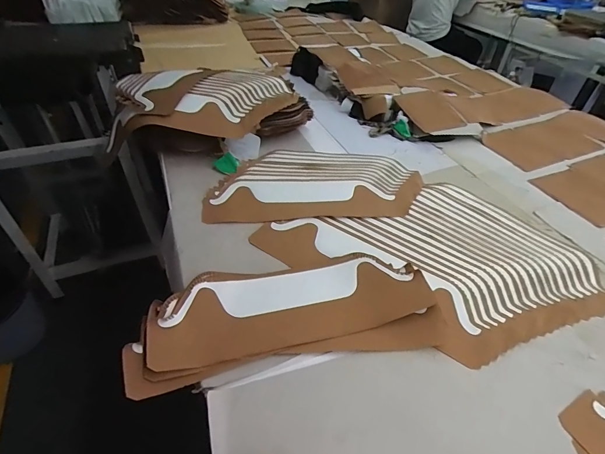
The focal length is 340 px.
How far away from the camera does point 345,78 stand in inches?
42.43

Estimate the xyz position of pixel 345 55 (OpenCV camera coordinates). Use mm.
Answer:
(150, -600, 1182)

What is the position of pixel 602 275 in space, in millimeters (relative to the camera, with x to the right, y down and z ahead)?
(537, 87, 604)

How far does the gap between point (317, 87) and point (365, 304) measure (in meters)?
0.92

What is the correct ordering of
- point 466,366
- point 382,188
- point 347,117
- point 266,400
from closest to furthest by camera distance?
point 266,400, point 466,366, point 382,188, point 347,117

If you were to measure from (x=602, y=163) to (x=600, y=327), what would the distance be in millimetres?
580

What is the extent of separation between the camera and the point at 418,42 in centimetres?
165.5

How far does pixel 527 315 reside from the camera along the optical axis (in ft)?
1.74

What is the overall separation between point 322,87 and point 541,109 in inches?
29.14

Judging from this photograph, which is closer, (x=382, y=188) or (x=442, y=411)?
(x=442, y=411)

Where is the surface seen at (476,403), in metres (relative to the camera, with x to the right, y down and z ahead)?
(0.225, 0.228, 0.437)

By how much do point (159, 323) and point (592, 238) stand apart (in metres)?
0.80

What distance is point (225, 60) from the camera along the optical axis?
1.37 m

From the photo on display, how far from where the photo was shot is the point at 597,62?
2.04 metres

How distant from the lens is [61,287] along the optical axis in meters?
1.38

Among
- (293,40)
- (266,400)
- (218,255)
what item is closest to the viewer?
(266,400)

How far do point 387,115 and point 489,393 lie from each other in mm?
780

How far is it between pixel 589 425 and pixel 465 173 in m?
0.56

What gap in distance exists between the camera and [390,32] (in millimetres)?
1806

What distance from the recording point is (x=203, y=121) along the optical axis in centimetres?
78.3

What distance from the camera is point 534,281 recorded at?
58.3 centimetres

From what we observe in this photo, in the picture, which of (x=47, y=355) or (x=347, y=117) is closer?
(x=347, y=117)

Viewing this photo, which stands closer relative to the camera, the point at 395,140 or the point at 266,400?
the point at 266,400
